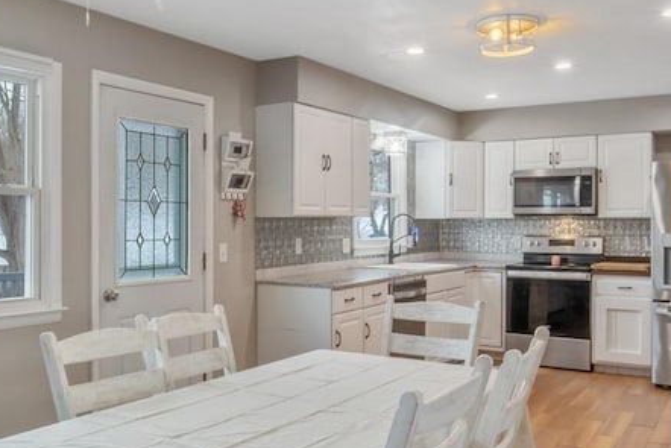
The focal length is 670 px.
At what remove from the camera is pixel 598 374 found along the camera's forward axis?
5725 mm

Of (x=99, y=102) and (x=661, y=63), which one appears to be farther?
(x=661, y=63)

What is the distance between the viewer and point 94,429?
1726 mm

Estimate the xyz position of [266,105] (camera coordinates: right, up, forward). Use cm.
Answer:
(-46, 79, 450)

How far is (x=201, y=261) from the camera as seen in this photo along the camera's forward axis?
4052 mm

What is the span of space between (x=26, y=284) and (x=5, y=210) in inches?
14.3

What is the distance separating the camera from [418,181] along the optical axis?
6.79 metres

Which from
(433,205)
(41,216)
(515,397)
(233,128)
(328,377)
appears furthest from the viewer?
(433,205)

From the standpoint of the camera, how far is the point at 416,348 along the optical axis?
2.82 m

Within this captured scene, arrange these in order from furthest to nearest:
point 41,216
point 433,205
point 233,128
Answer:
1. point 433,205
2. point 233,128
3. point 41,216

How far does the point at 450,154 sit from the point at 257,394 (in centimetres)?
489

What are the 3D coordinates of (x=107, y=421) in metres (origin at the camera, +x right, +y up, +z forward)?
(-0.62, -0.53, 1.79)

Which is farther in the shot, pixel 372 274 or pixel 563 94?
pixel 563 94

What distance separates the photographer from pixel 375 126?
5.65 m

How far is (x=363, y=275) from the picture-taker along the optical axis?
15.8ft

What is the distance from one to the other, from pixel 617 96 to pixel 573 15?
261cm

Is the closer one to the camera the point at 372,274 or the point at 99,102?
the point at 99,102

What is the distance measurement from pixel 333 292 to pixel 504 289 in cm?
259

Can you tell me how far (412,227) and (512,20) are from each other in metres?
3.29

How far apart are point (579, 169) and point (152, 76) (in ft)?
13.0

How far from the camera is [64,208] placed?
129 inches

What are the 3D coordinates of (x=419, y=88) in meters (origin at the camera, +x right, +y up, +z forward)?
(0.68, 1.10, 5.53)

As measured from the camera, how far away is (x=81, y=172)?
3354 millimetres
